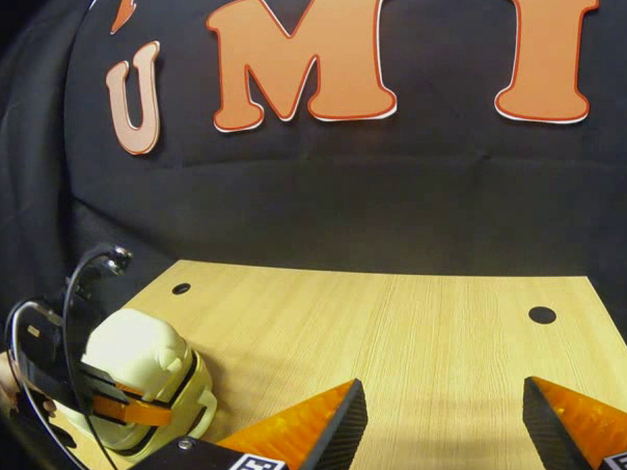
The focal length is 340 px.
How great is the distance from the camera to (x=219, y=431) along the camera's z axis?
1.300ft

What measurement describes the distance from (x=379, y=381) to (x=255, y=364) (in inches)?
8.38

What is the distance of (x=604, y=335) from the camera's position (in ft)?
1.198

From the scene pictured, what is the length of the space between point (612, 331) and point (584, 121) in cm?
41.2

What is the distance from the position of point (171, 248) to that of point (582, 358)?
3.300 feet

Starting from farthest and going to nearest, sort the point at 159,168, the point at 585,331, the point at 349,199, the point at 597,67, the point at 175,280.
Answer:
1. the point at 175,280
2. the point at 159,168
3. the point at 349,199
4. the point at 585,331
5. the point at 597,67

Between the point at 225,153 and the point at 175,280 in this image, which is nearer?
the point at 225,153

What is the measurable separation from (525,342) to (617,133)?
0.429 m

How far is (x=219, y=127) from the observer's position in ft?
2.037

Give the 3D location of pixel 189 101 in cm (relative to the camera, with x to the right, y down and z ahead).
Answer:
(-28.4, -30.2, 61.2)

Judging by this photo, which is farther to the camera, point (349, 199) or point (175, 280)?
point (175, 280)

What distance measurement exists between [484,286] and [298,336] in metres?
0.372

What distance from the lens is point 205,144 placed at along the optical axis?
2.167 feet

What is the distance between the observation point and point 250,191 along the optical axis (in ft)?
2.245

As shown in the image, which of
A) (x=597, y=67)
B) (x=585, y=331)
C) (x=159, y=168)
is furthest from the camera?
(x=159, y=168)

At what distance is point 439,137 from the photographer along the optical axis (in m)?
0.479

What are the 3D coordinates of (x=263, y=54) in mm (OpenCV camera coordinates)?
(-118, -347, 503)

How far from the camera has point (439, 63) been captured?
411 millimetres

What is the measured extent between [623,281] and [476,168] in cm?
44.5

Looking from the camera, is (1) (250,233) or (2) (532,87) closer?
(2) (532,87)

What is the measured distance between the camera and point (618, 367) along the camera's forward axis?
0.298 metres

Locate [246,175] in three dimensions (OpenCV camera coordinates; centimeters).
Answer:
(-14.3, -13.3, 66.6)

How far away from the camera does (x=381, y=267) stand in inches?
26.84
